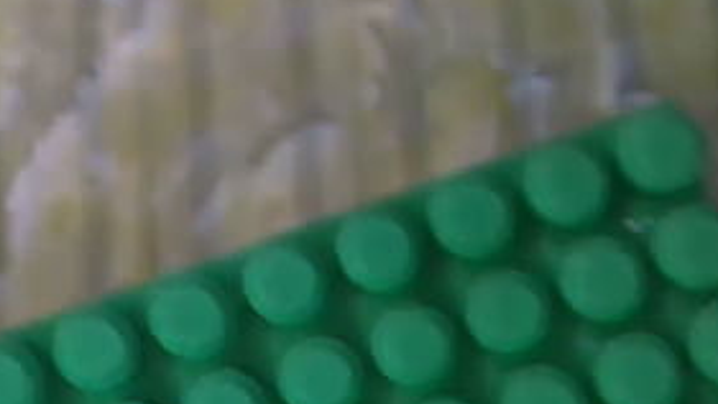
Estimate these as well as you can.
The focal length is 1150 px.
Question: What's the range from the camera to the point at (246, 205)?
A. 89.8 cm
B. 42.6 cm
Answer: B

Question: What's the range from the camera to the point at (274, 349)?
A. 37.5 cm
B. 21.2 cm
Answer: A

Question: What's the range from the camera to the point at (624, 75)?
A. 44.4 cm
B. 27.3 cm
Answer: A

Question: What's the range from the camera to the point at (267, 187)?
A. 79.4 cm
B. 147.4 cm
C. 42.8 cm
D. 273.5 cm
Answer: C

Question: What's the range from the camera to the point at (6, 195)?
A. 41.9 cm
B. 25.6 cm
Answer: A

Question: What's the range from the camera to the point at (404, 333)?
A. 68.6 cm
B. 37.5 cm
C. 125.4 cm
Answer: B

